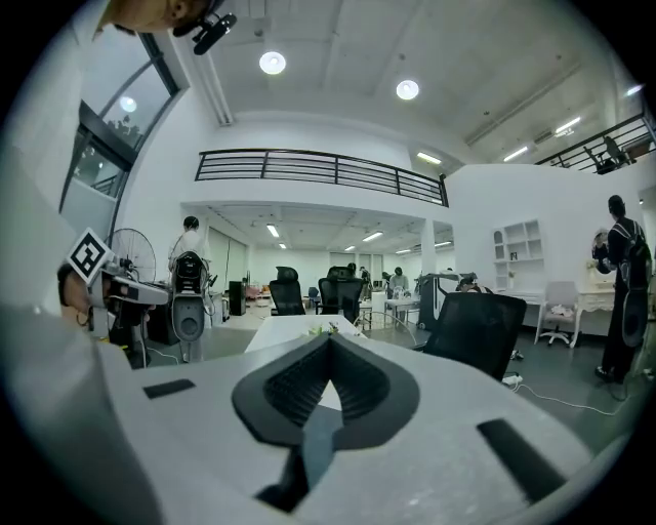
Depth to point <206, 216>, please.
332.7 cm
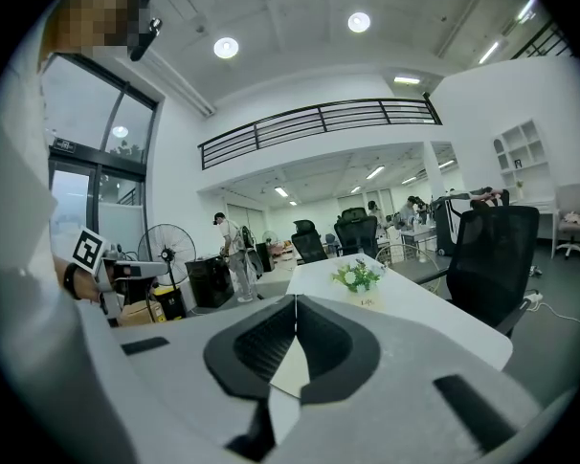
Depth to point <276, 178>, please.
397.5 cm
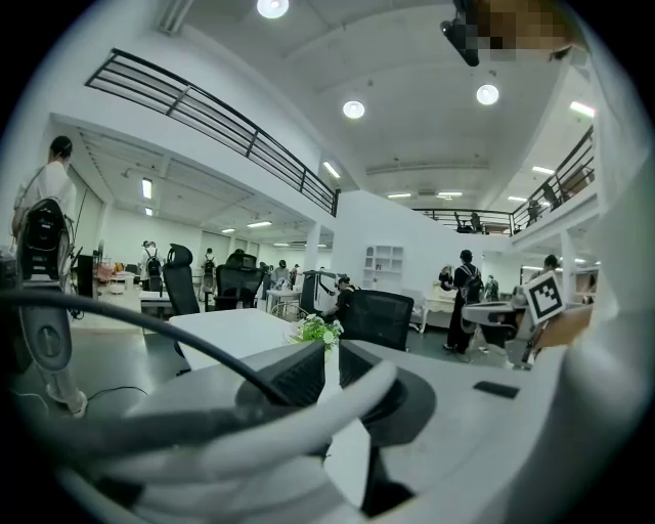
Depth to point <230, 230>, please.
480.7 cm
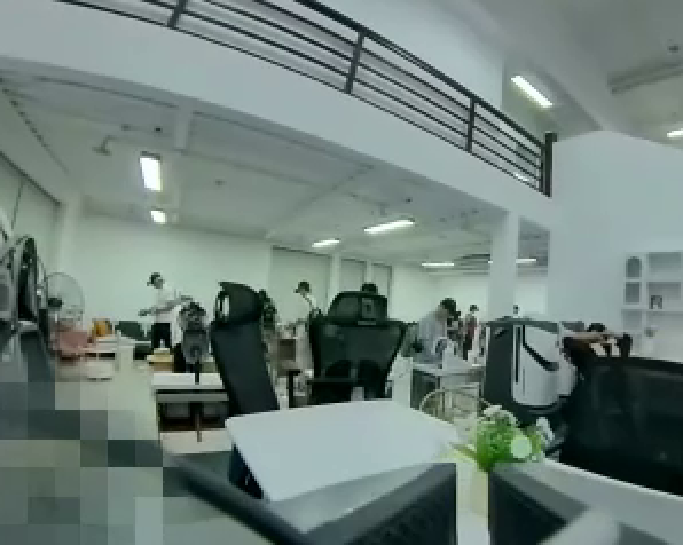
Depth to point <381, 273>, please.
608.6 cm
